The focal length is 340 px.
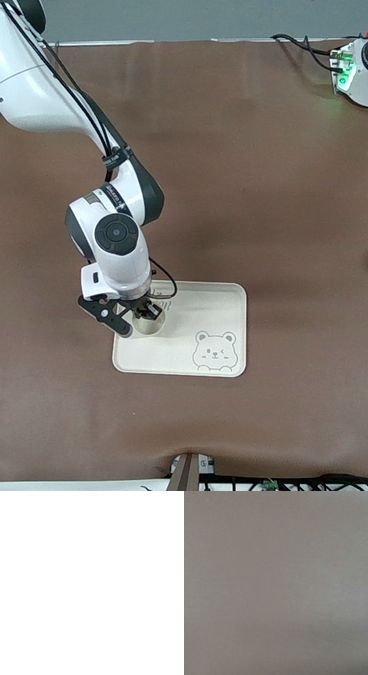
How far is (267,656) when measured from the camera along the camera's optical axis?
1.839 ft

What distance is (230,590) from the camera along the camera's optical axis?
1.836 feet

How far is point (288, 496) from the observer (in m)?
0.592

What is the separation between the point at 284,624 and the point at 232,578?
4.52 inches

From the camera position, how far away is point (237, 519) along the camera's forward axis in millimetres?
573

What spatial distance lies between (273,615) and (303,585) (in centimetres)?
7.0

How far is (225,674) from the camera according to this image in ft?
1.788

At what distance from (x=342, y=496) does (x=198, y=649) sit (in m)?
0.351

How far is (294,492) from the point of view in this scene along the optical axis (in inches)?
23.43

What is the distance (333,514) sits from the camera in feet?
1.979

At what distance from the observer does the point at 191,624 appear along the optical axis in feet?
1.780

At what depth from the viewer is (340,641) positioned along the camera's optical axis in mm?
585

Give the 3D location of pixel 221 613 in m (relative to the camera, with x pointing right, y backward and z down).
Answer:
(-0.090, -0.553, 0.051)

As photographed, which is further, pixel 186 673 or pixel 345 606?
pixel 345 606

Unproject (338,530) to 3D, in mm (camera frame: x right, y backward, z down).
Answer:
(101, -602, -86)

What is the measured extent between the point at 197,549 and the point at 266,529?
12.0 cm

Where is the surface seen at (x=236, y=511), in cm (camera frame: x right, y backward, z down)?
(-6.6, -57.4, -11.9)

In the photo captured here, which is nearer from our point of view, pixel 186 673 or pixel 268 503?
pixel 186 673

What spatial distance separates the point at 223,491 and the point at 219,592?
0.554 ft

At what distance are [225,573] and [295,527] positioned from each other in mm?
140
